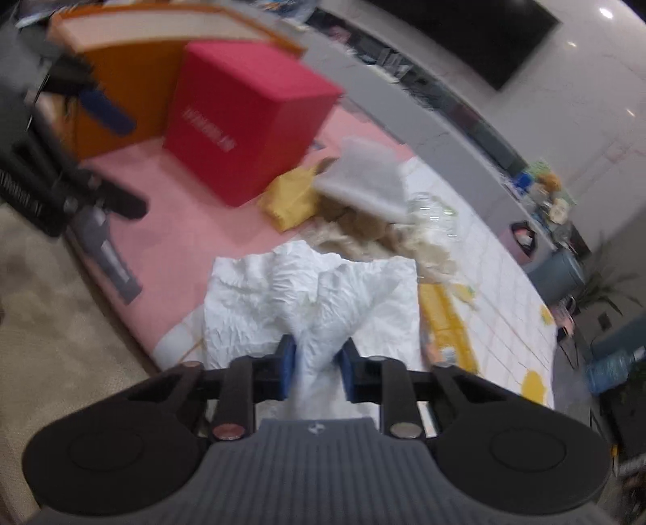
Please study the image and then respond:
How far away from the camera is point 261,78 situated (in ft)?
0.660

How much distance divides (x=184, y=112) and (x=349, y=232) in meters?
0.200

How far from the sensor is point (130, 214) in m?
0.146

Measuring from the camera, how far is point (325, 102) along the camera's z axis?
0.835 feet

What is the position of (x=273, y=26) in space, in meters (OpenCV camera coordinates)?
(-0.309, -1.713, 1.582)

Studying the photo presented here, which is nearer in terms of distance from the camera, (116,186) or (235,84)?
(116,186)

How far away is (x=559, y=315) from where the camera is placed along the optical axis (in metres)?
1.252

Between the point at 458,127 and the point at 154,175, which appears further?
the point at 458,127

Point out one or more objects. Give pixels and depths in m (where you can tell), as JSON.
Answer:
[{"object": "crumpled white cloth", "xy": [311, 291], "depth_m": 0.135}, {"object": "beige blanket", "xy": [61, 307]}]

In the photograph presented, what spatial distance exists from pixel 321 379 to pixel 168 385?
0.062m

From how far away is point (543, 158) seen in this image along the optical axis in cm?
137.3

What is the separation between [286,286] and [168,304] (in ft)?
0.372

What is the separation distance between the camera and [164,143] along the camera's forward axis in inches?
10.62

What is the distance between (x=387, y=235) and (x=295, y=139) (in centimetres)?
14.2

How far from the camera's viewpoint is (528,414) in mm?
50

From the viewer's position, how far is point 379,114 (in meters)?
1.604

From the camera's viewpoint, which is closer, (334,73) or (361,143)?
(361,143)

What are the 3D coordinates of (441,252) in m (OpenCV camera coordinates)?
(0.138, -0.022, 0.317)
